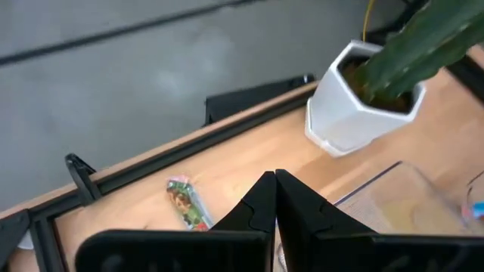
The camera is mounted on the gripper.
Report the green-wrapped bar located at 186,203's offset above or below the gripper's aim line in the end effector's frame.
Down 15.0 centimeters.
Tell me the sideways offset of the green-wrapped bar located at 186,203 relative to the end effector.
Left 9.3 centimeters.
